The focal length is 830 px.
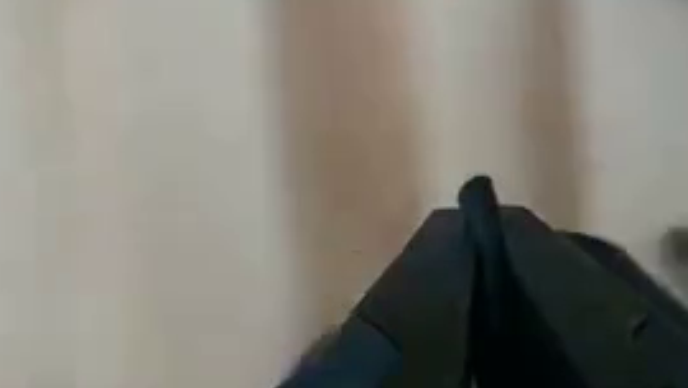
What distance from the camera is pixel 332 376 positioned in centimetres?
6.5

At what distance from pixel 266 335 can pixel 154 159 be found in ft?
0.195

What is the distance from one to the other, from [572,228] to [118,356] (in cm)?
13.5

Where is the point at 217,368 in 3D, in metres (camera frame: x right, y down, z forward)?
(-0.035, 0.049, 0.245)

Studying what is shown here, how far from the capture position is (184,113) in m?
0.239

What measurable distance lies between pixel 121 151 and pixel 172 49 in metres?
0.033

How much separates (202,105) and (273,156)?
0.025 meters

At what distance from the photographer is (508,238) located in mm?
94

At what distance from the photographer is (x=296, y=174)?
23.5cm

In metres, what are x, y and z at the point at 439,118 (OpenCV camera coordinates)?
(0.027, -0.021, 0.227)

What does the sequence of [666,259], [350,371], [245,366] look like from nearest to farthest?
[350,371], [666,259], [245,366]

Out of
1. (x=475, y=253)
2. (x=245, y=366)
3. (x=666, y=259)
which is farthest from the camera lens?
(x=245, y=366)

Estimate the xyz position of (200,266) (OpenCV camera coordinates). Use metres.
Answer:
(-0.041, 0.020, 0.243)

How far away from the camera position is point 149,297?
246 millimetres

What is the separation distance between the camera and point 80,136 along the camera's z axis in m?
0.245

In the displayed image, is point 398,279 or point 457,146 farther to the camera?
point 457,146

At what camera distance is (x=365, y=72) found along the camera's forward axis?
0.229m

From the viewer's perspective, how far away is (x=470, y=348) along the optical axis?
0.072 m

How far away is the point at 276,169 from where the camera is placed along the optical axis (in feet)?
0.775

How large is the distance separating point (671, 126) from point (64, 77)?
17.2 cm

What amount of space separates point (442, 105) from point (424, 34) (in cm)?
2.0

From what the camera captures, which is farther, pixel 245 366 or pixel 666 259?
pixel 245 366

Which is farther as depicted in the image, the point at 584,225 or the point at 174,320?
the point at 174,320
